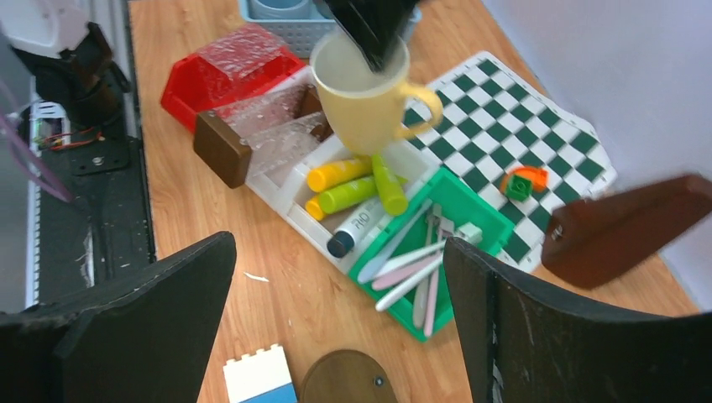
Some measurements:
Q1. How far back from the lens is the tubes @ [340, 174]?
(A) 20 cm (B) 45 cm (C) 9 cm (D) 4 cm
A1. B

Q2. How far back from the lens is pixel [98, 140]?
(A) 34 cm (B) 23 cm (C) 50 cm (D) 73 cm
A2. C

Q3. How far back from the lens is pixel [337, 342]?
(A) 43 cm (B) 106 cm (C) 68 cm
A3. A

